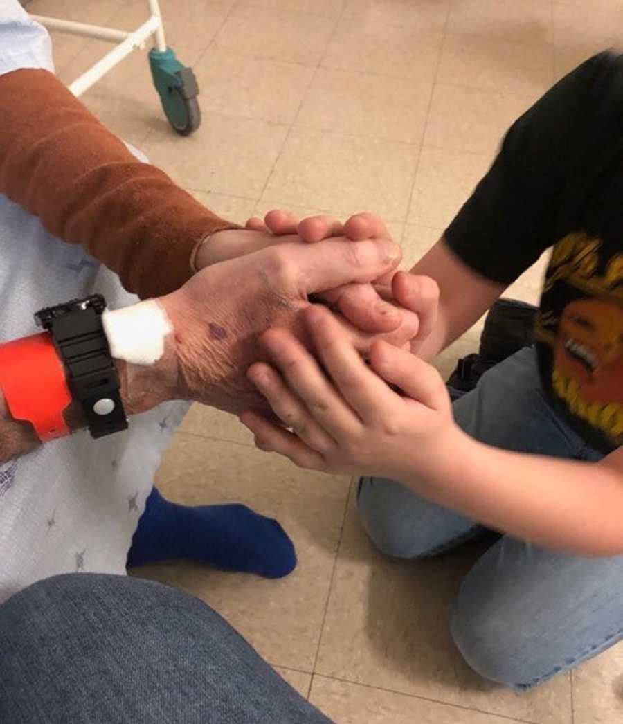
(1) i need the depth for the point at (578, 351)
a: 0.9 m b: 0.2 m c: 1.8 m d: 0.4 m
Solution: a
(2) Is the camera closer to the blue sock near (212, 538) than to the teal rubber walker part near (176, 91)?
a: No b: Yes
Solution: b
(3) If you stretched a string from the point at (79, 520) straight to the blue sock near (212, 538), how long would it be? No need to be exact.
Solution: 0.3 m
(4) What's the depth to the point at (79, 520)?
a: 0.7 m b: 0.4 m
Solution: a
